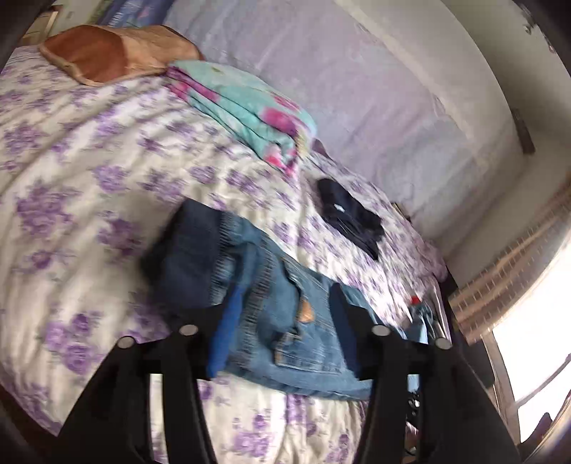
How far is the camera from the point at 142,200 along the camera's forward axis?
197 millimetres

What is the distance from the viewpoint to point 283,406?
16.3 cm

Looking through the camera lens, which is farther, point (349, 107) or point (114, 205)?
point (349, 107)

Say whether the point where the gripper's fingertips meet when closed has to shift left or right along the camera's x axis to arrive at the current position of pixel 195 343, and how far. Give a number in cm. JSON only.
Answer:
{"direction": "left", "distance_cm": 3.2}

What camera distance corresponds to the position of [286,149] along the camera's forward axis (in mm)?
489

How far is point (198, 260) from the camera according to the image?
0.158 m

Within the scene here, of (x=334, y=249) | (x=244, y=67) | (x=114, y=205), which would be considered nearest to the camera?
(x=114, y=205)

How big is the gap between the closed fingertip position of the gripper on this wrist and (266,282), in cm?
5.9

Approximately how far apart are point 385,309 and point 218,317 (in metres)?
0.485

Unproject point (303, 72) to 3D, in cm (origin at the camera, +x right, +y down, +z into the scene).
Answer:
(7.6, -62.3, 68.1)

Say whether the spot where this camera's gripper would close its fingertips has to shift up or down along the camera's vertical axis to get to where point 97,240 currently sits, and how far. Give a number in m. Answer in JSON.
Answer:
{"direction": "up", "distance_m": 0.030}

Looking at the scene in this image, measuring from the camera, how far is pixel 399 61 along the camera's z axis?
0.597 metres

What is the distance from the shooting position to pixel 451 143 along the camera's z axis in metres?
0.732

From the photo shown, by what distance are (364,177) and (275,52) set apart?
644 mm

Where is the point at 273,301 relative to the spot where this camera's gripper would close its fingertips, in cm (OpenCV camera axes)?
(-0.9, 2.3, 5.2)

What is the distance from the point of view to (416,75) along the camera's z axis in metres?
0.619

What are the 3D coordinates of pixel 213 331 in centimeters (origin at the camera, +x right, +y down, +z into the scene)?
(-2.6, 3.7, 7.5)

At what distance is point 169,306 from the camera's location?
139 mm

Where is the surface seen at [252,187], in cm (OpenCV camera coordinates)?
(-5.5, -8.2, 37.7)

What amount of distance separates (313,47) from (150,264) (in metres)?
0.891

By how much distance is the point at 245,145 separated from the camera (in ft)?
1.560

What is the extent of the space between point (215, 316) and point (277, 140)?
47.0 centimetres

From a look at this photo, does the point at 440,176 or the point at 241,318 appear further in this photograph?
the point at 440,176

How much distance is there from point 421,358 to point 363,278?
1.475ft

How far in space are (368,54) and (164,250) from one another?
0.951m

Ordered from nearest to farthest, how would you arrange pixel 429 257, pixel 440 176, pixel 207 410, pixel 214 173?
pixel 207 410
pixel 214 173
pixel 440 176
pixel 429 257

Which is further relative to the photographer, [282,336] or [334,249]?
[334,249]
